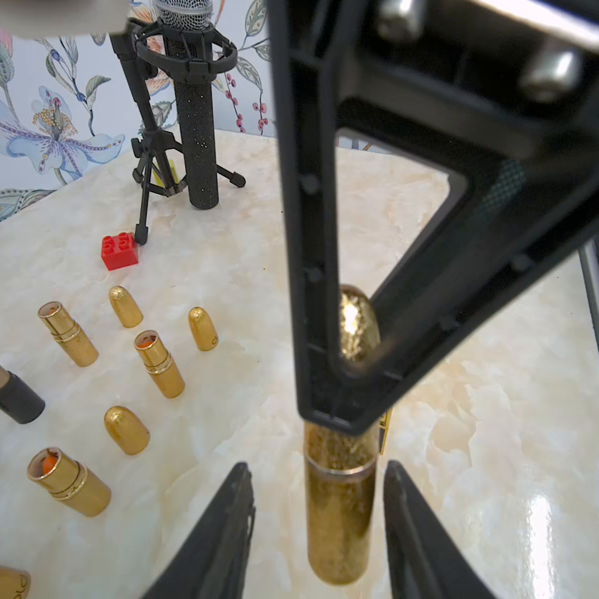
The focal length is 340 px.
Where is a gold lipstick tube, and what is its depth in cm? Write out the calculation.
Location: (62, 325)
Edge pixels: (43, 305), (92, 362)
Size in pixels = √((92 − 43)² + (362 − 305)²) = 75 px
True size ≈ 5.9 cm
Depth = focal length × true size ÷ size in pixels = 340 × 5.9 ÷ 75 = 26.7 cm
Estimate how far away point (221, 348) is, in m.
0.30
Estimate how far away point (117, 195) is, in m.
0.50
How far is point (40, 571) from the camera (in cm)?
19.5
